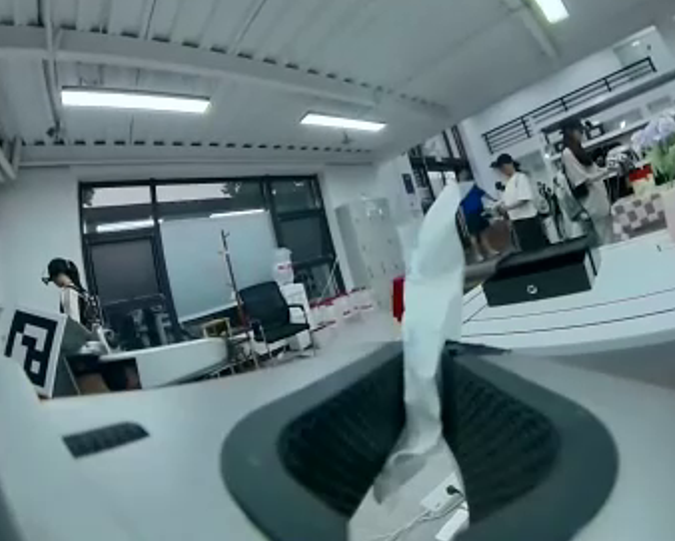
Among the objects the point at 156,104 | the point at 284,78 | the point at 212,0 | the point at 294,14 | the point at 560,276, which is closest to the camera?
the point at 560,276

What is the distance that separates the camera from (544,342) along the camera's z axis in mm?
382

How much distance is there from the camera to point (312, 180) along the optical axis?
5.418 m

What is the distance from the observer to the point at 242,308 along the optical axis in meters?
3.757

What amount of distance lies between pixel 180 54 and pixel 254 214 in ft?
9.584

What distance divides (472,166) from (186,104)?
5063 millimetres

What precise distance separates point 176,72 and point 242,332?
3.103m

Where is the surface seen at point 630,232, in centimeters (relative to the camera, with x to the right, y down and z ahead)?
(205.5, -14.9, 151.0)

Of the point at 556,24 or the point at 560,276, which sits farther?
the point at 556,24

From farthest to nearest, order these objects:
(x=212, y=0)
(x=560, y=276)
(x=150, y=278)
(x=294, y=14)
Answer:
1. (x=150, y=278)
2. (x=294, y=14)
3. (x=212, y=0)
4. (x=560, y=276)

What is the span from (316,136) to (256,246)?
6.373 feet

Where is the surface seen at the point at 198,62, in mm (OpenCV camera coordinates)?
(-1244, -1593, 2096)

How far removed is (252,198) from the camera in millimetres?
4848

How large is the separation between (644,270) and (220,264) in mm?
4657

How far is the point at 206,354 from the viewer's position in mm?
247

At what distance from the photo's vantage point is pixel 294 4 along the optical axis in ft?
5.822

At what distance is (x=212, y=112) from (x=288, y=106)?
901mm

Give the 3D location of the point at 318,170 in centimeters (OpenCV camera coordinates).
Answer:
(-38.1, -172.6, 518.9)

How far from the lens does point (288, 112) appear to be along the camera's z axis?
139.59 inches

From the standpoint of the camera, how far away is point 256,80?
2.434m

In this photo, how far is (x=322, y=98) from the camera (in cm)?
333.5

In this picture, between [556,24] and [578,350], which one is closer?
[578,350]

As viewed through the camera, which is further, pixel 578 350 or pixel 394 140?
pixel 394 140
